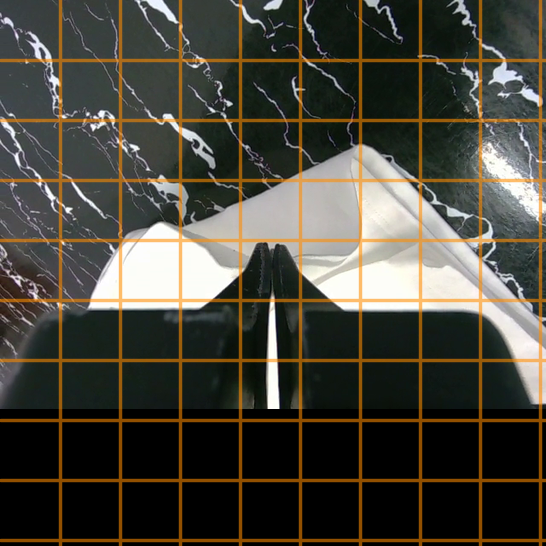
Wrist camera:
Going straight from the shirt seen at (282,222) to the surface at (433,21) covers 146 mm.
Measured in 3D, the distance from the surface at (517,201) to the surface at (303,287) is 143 mm.
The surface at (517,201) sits 172 mm from the camera.
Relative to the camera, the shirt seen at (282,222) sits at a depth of 238 mm.
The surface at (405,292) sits 220 mm from the camera.
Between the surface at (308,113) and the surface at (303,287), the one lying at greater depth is the surface at (308,113).
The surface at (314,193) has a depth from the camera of 216 mm.
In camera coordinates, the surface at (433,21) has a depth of 152 mm.
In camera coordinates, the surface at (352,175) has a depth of 197 mm.
